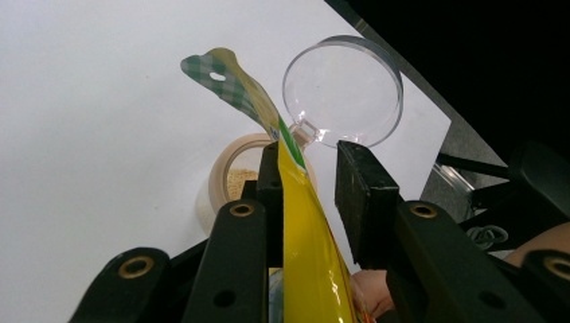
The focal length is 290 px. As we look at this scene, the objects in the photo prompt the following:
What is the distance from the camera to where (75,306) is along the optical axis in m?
0.218

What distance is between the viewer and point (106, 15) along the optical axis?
300 mm

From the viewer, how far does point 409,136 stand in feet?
1.359

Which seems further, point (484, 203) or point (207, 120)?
point (484, 203)

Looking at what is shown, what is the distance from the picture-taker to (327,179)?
1.116ft

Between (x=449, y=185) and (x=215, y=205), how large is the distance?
1.462 m

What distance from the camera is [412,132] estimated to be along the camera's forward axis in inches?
16.52

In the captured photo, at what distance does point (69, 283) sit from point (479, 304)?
0.271 m

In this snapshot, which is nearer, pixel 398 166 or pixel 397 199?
pixel 397 199

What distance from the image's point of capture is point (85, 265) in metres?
0.228

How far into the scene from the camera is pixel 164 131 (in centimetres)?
28.6

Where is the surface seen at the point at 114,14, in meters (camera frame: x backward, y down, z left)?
(-0.303, -0.155, 0.178)

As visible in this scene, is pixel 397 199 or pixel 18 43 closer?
pixel 397 199

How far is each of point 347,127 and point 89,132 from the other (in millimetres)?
225

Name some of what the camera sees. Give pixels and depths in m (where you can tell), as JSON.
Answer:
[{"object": "jar", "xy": [231, 178]}, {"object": "bag", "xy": [303, 222], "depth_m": 0.077}]

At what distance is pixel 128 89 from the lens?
28.4 cm

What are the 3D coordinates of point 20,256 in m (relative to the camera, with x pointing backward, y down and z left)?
(-0.215, 0.070, 0.196)

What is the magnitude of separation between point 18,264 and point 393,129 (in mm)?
283
